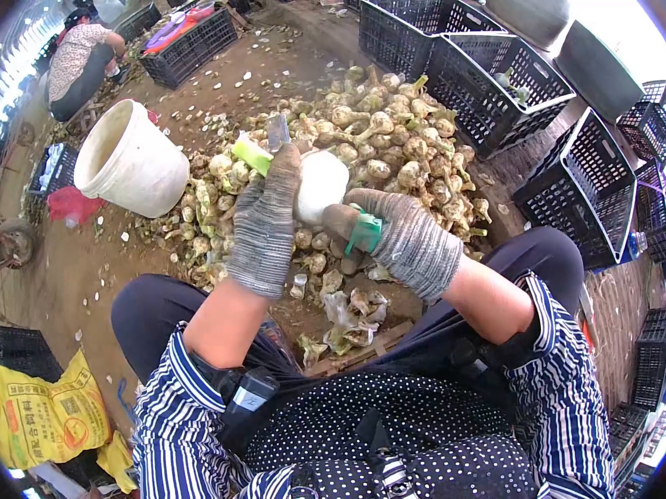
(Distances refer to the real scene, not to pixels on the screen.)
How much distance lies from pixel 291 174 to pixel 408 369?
0.867 ft

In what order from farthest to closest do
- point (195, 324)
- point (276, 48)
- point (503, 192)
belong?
point (276, 48), point (503, 192), point (195, 324)

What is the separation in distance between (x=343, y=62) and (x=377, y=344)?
0.975m

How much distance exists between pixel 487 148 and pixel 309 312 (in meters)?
0.641

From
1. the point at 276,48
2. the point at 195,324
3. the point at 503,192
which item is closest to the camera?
the point at 195,324

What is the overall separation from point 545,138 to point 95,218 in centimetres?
181.0

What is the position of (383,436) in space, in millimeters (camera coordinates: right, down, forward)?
(51, 184, 200)

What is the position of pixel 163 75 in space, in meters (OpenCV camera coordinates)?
(-0.789, -0.818, 0.788)

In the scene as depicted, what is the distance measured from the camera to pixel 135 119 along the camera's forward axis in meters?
0.441

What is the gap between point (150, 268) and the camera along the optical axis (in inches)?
26.42

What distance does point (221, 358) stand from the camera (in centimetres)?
19.2

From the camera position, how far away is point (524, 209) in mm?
547

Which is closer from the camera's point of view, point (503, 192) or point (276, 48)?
point (503, 192)

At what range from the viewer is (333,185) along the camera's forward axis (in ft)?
0.724

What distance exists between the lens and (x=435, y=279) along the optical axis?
18.4 cm

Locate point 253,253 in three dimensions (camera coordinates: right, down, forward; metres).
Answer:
(-0.064, 0.003, 0.199)

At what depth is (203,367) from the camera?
18.6 cm

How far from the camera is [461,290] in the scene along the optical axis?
0.184 metres

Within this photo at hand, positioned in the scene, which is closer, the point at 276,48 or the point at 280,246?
the point at 280,246

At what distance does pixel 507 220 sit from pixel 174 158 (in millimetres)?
978

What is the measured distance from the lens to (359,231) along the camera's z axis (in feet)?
0.649

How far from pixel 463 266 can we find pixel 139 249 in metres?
0.910

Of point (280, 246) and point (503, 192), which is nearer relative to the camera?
point (280, 246)
